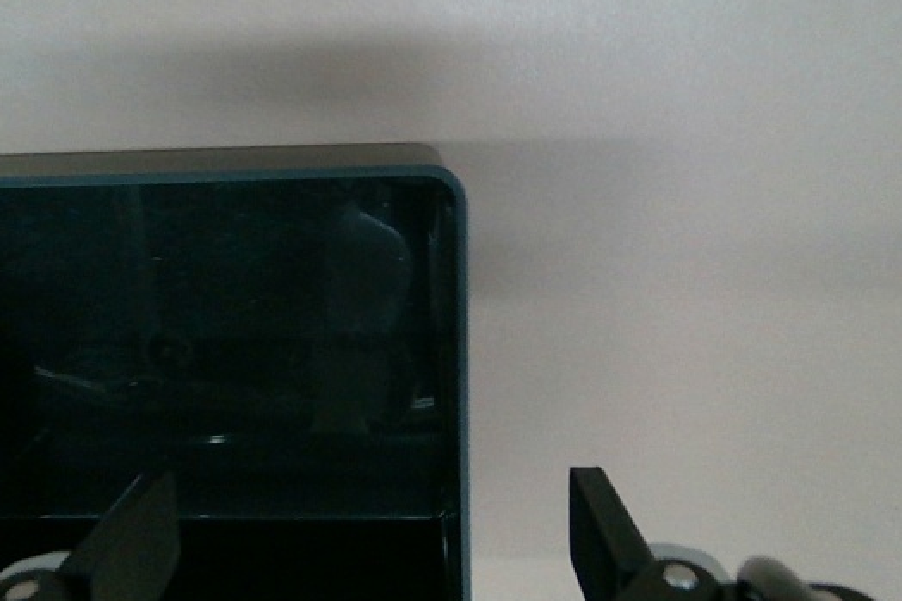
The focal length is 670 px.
my fingertips and the box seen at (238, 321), less than 10 centimeters apart?
no
